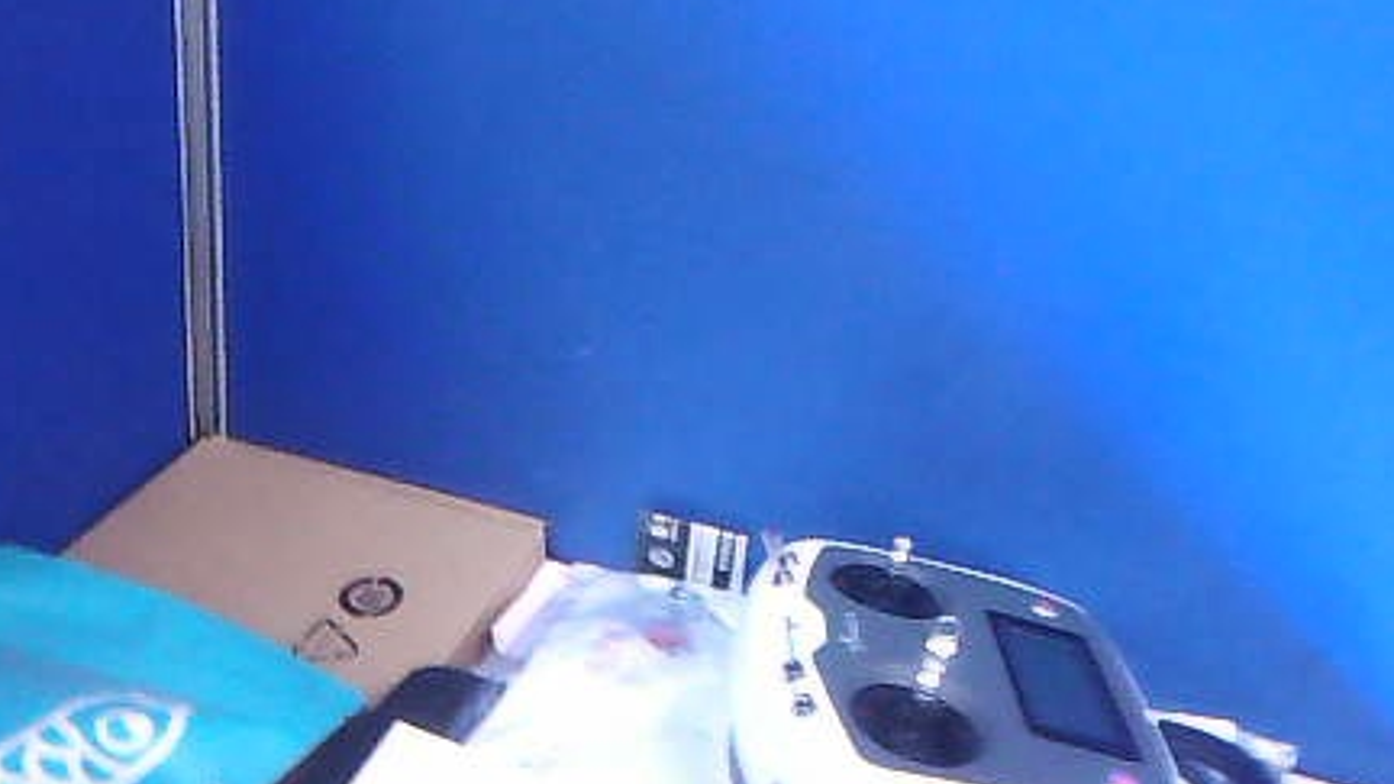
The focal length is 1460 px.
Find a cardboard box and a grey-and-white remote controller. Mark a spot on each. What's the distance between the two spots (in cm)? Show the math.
Cardboard box: at (295, 550), depth ≈ 62.6 cm
Grey-and-white remote controller: at (956, 727), depth ≈ 49.3 cm
Difference in the image plane ≈ 27.5 cm
Depth difference = 62.6 − 49.3 = 13.3 cm
Straight-line distance = √(difference in the image plane² + depth difference²) = √(27.5² + 13.3²) = 30.5 cm
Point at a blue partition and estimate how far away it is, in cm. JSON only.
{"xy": [943, 98], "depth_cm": 54.7}
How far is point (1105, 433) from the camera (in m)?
0.586
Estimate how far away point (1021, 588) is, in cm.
60.8
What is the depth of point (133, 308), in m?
0.615
